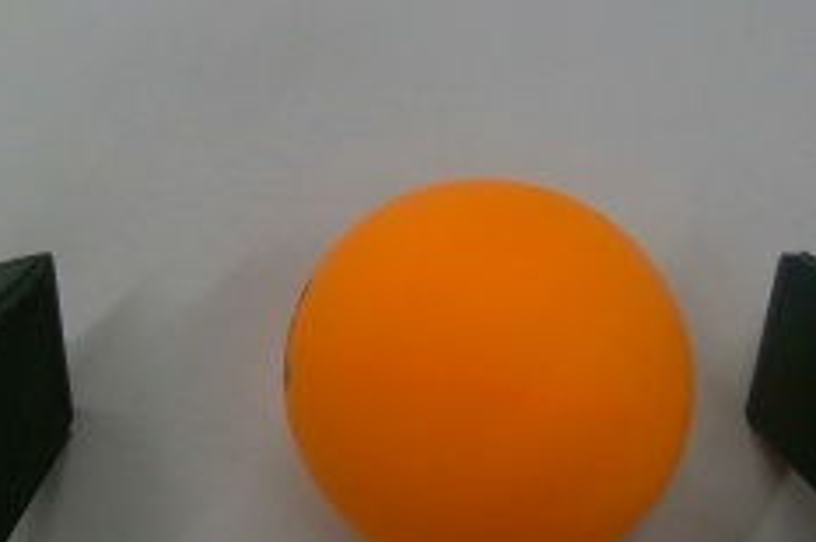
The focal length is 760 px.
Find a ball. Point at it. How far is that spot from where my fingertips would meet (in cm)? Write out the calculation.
Where the fingertips would meet: at (398, 323), depth ≈ 11.2 cm
Ball: at (488, 379), depth ≈ 6.4 cm
Forward = object depth - fingertip depth = 6.4 - 11.2 = -4.8 cm
Right of the fingertips ≈ 0.3 cm
Down from the fingertips ≈ 0.2 cm
Total distance = √(forward² + right² + down²) = √((-4.8)² + 0.3² + 0.2²) = 4.8 cm
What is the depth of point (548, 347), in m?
0.064
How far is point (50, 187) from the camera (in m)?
0.112
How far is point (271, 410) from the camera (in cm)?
9.7
